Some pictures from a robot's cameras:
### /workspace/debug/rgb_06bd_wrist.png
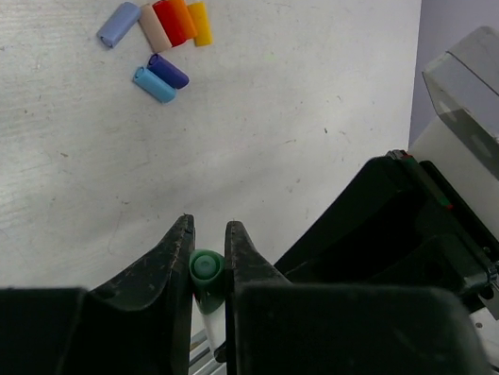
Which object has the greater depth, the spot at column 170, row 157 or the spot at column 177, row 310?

the spot at column 170, row 157

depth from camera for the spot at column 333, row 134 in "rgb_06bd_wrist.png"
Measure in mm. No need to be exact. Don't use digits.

four hundred sixty-seven millimetres

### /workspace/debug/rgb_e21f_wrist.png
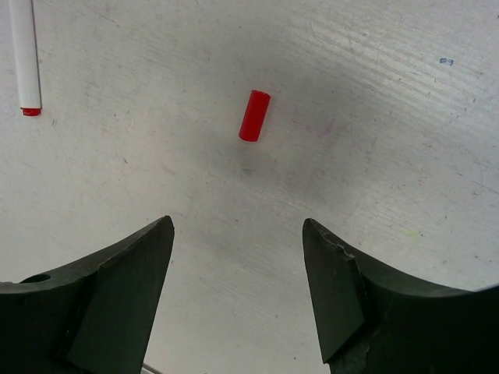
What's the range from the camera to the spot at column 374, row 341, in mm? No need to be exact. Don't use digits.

sixty-eight millimetres

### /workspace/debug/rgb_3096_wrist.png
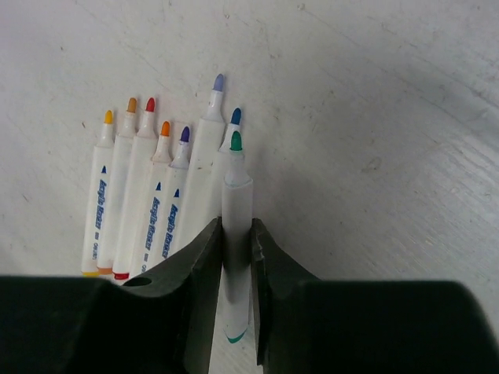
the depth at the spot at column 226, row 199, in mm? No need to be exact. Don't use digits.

one hundred thirty-four millimetres

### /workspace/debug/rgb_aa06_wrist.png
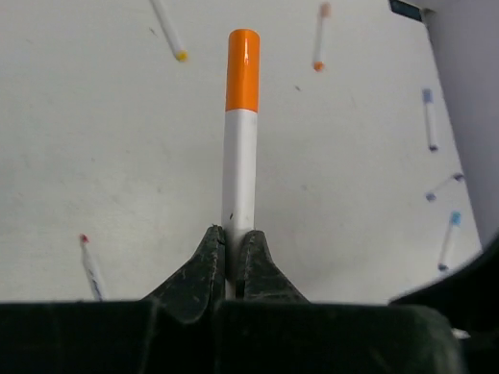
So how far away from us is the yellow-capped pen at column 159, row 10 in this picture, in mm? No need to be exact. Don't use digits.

four hundred thirty-two millimetres

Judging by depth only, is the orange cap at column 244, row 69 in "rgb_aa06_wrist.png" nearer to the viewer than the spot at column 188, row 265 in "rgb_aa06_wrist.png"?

no

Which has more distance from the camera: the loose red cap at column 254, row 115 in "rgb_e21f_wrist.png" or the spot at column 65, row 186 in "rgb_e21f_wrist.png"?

the spot at column 65, row 186 in "rgb_e21f_wrist.png"

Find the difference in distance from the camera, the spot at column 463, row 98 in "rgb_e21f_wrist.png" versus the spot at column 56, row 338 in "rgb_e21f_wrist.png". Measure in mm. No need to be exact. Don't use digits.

one hundred one millimetres

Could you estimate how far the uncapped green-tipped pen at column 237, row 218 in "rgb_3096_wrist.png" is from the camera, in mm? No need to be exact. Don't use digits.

one hundred thirty-five millimetres

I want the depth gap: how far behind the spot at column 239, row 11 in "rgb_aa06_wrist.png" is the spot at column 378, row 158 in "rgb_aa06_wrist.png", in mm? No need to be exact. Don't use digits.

ninety-three millimetres

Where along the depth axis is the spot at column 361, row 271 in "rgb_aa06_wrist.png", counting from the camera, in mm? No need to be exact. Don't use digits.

five hundred seventeen millimetres

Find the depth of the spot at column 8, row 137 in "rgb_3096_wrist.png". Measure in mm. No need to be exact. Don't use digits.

two hundred thirty-two millimetres

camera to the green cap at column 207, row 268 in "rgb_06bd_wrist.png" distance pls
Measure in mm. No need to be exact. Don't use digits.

one hundred eleven millimetres

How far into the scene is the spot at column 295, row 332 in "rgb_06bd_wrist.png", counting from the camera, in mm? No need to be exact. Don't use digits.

thirty-two millimetres

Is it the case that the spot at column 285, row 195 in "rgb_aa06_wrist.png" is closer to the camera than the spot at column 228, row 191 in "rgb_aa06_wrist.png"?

no

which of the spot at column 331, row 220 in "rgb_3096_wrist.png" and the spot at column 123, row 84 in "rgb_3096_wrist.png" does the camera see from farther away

the spot at column 123, row 84 in "rgb_3096_wrist.png"

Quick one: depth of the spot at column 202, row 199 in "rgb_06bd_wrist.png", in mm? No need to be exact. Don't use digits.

three hundred twenty-four millimetres

